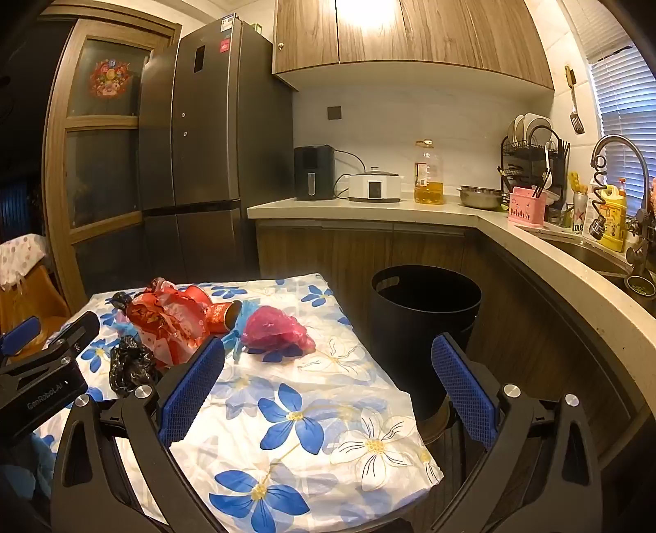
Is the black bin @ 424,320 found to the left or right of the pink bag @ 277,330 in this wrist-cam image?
right
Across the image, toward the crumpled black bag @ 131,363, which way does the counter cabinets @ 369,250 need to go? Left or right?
left
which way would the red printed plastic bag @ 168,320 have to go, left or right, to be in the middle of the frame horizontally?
right
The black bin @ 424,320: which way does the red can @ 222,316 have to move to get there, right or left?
right
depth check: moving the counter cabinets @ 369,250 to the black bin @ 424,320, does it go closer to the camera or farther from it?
closer
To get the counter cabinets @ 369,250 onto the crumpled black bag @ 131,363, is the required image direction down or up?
down
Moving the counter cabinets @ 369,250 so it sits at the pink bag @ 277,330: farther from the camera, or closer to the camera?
closer
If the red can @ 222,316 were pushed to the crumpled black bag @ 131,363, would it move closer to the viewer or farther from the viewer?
closer
